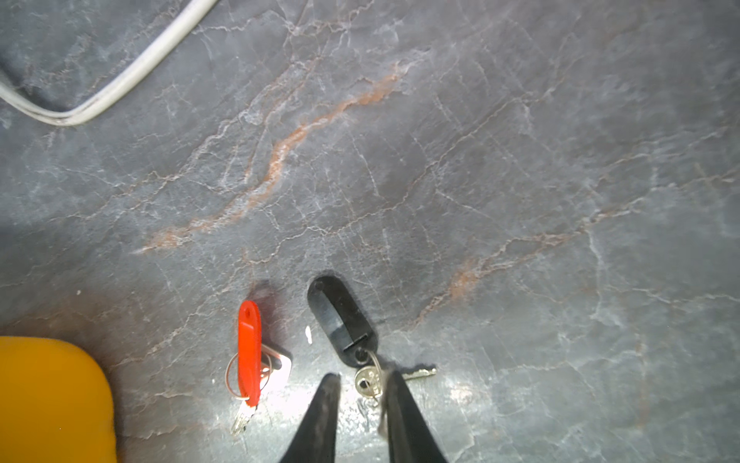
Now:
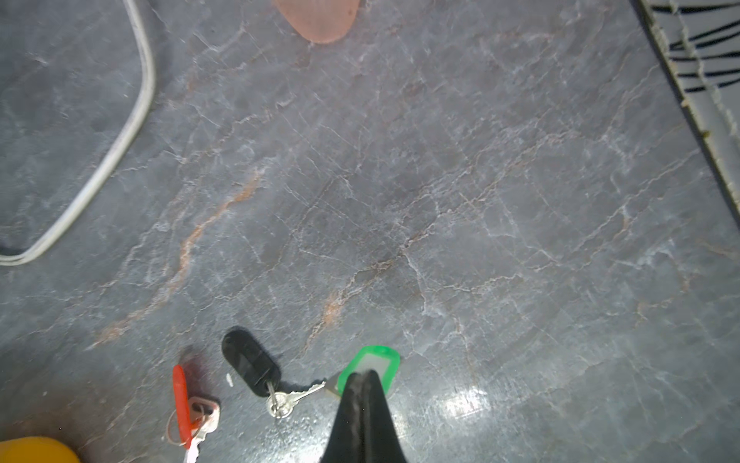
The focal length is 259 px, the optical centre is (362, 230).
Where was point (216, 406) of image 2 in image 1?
[287, 362]
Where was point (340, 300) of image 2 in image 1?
[479, 271]
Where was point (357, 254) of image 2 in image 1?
[517, 215]
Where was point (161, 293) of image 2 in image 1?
[237, 205]
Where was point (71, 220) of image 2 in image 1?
[133, 80]
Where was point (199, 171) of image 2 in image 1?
[315, 50]
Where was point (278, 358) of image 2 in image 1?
[377, 324]
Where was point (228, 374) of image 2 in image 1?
[308, 327]
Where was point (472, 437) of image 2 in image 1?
out of view
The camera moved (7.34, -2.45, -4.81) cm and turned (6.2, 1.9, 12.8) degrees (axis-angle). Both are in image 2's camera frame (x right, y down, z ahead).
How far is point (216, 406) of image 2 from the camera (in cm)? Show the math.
Same point in image 1: (287, 362)
Lens distortion: small, but non-square pixels can throw off triangulation
Depth ≈ 17.9 cm
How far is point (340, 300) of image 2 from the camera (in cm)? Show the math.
Same point in image 1: (479, 271)
Lens distortion: small
Without the rotation = (479, 271) rotated by (-6.2, -1.9, -12.8) degrees = (480, 273)
Shift in x = 480 - 340 = 140 px
Pixels from centre = 480 - 362 = 118 px
Depth = (focal length * move right - pixels from centre * move ahead) / shift = (259 * 7.34 - 118 * (-4.81)) / 140 = (1901.06 - (-567.58)) / 140 = 2468.64 / 140 = 17.6 cm
